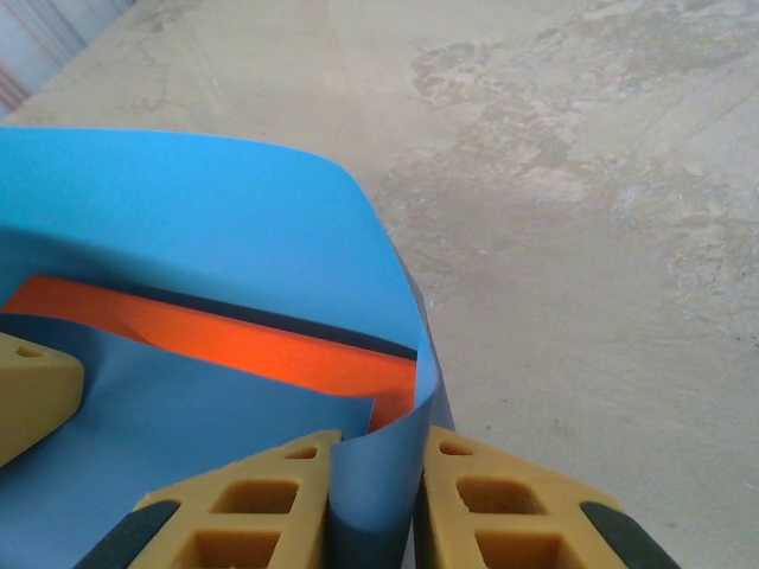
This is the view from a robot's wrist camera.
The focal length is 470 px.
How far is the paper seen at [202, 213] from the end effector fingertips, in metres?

Approx. 0.070 m.

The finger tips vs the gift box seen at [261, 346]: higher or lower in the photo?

Lower.

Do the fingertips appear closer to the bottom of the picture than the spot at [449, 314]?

Yes.

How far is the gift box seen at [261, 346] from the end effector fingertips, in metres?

Approx. 0.045 m.

